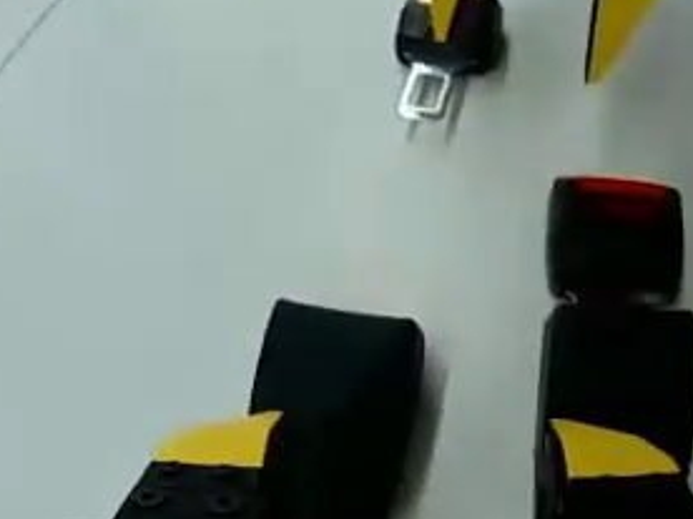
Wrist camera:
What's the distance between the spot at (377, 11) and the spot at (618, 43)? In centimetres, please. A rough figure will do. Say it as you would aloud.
sixteen centimetres
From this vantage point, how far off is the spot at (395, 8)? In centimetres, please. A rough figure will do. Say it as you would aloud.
twenty-eight centimetres
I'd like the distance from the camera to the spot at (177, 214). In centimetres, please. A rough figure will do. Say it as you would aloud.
twenty-four centimetres
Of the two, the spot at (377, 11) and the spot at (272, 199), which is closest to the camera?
the spot at (272, 199)
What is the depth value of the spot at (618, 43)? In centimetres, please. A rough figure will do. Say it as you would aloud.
seventeen centimetres
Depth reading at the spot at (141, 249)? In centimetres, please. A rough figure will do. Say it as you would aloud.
twenty-four centimetres
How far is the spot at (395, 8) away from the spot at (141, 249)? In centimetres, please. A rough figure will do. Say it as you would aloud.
nineteen centimetres
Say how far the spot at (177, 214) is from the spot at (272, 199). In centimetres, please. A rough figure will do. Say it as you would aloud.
five centimetres
